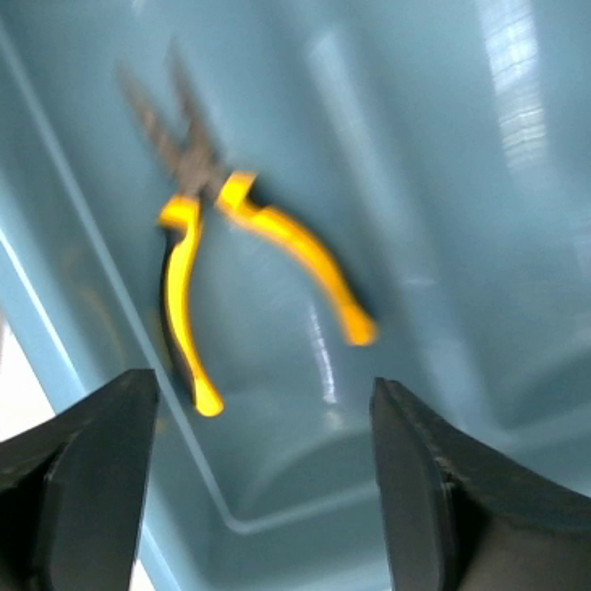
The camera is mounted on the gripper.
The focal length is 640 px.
Laterally, the pliers lie away from the gripper tips by 1.1 inches left.
The distance from the fingertips to the light blue tray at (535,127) is 7.2 inches.
The along-axis distance from the fingertips to the pliers works out to 5.3 inches.
